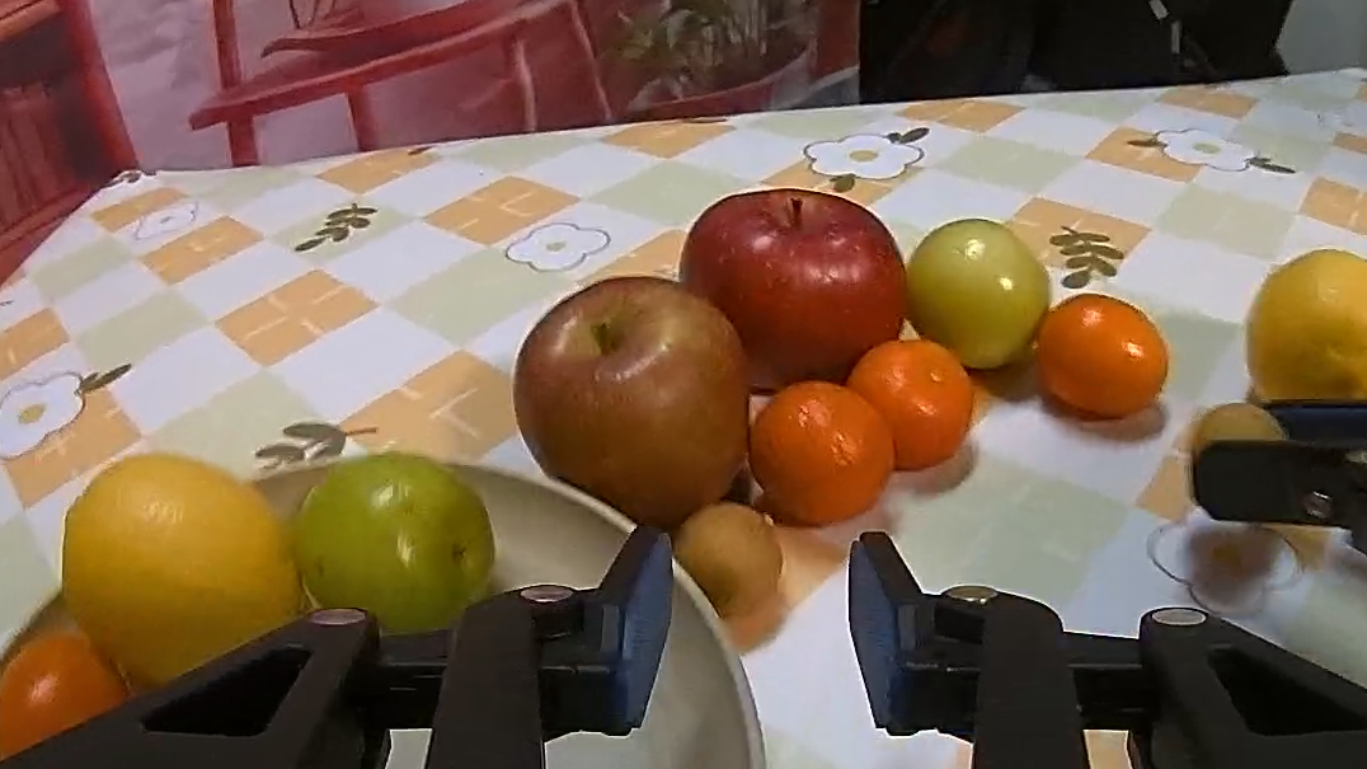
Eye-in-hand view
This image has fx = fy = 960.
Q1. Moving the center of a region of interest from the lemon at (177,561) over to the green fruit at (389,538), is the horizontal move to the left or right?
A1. Right.

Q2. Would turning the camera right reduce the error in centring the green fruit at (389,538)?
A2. No.

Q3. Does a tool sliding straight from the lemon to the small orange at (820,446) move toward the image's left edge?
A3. No.

